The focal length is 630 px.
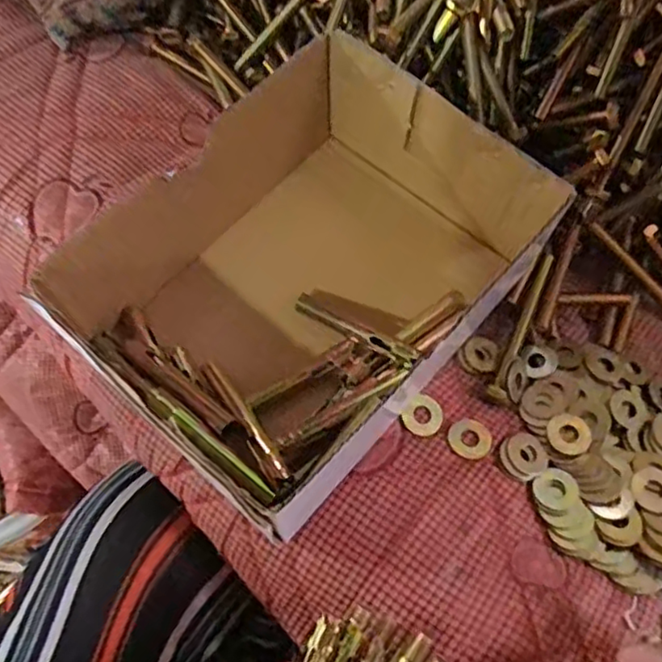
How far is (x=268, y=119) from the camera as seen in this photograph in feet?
0.982

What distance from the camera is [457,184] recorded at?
1.022 feet

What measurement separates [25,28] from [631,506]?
1.410ft

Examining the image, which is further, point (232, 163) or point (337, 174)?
point (337, 174)

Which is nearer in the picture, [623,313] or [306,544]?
[306,544]

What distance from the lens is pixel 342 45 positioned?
0.287 meters

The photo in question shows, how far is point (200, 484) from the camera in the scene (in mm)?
286

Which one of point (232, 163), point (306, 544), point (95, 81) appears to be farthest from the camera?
point (95, 81)

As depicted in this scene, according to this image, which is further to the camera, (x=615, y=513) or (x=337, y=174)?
(x=337, y=174)

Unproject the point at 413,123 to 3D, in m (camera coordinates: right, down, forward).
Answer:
(0.039, -0.098, 0.298)

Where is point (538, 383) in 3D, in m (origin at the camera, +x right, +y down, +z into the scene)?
(0.101, 0.025, 0.309)

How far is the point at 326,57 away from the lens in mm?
302

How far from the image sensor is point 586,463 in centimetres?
28.5

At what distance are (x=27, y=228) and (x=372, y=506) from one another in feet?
0.751

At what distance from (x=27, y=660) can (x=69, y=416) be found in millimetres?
278

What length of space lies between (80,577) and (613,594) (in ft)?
0.770

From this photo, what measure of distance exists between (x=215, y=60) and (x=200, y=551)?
28.4 centimetres

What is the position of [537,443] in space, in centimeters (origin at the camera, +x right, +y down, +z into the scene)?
(9.4, 5.2, 29.0)

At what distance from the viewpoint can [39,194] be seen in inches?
12.96

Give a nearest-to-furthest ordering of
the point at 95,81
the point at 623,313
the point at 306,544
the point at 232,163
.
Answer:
the point at 306,544, the point at 232,163, the point at 623,313, the point at 95,81

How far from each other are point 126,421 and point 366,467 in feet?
0.385

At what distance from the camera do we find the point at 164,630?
0.293 m

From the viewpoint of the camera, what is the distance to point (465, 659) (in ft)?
0.799
